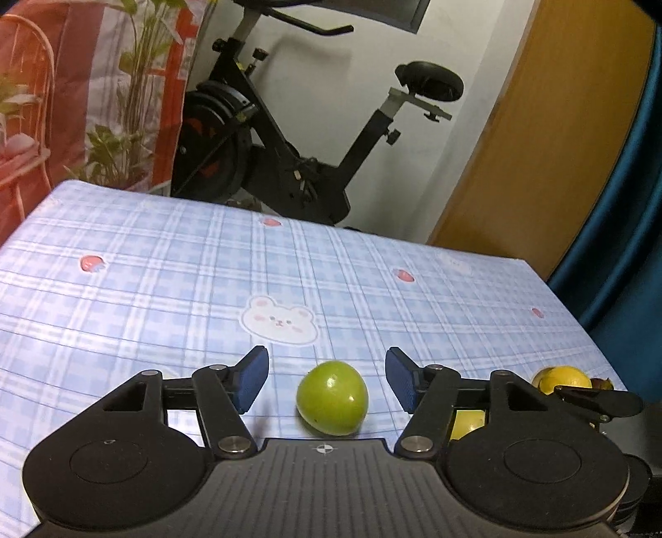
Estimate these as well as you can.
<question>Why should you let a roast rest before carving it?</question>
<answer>Resting helps the meat keep its juices when it is cut.</answer>
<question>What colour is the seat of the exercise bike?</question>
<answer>Black</answer>
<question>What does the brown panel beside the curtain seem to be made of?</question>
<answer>It seems to be made of wood.</answer>
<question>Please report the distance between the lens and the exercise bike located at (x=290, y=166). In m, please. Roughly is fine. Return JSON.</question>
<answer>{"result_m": 0.77}</answer>
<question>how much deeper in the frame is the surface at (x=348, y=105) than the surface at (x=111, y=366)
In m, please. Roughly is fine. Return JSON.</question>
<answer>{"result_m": 0.88}</answer>
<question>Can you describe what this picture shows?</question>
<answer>A gripper with two dark fingers is open around a round green fruit on a cloth-covered table, with yellow objects to the right and an exercise bike in the background.</answer>
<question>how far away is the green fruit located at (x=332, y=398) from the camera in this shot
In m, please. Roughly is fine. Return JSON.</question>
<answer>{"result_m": 0.17}</answer>
